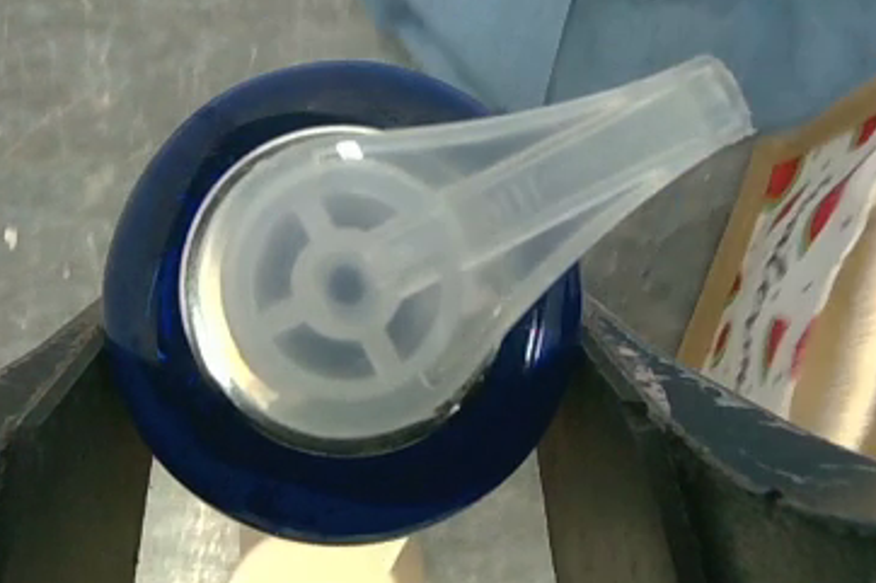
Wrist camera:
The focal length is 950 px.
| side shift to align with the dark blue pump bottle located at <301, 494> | Left 0.5cm |
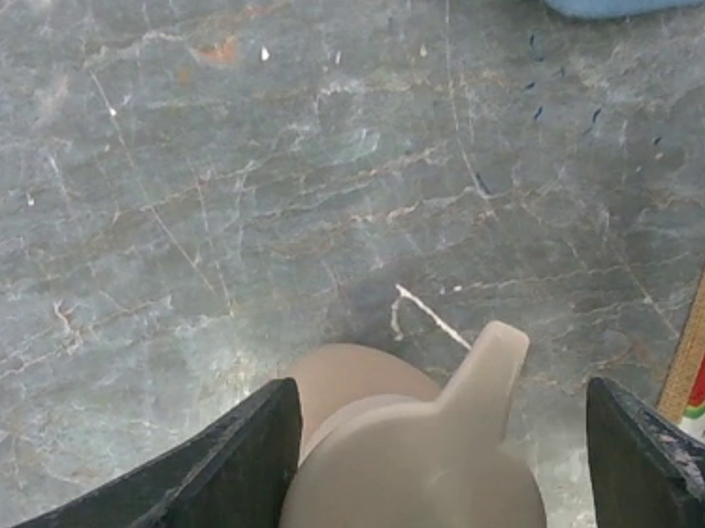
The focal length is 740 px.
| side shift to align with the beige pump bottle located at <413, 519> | Left 0.5cm |
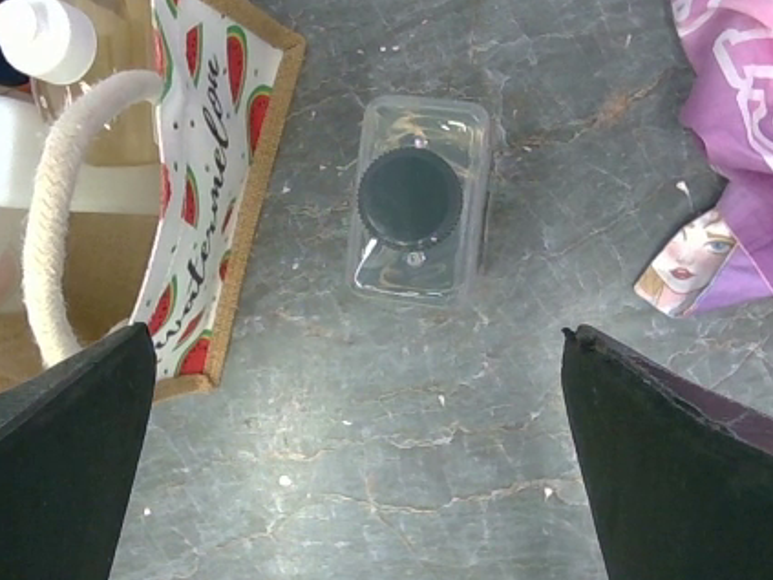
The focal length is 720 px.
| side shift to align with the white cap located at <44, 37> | Left 11.5cm |
